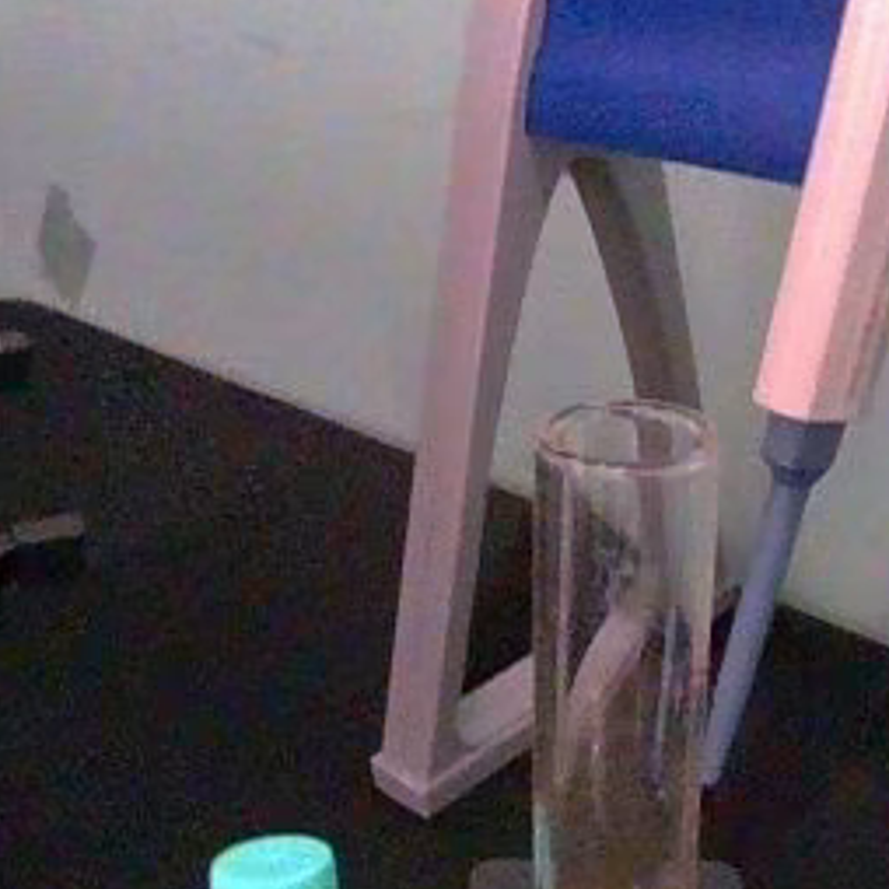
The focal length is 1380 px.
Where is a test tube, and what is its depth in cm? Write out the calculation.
Position in the image: (638, 726)
Endpoints: (537, 790), (698, 793)
Size in pixels = √((698 − 537)² + (793 − 790)²) = 161 px
Actual size ≈ 1.5 cm
Distance = focal length × actual size ÷ size in pixels = 1380 × 1.5 ÷ 161 = 12.9 cm
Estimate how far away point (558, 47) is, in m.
0.362
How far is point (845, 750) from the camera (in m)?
0.450
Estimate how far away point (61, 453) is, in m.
0.670
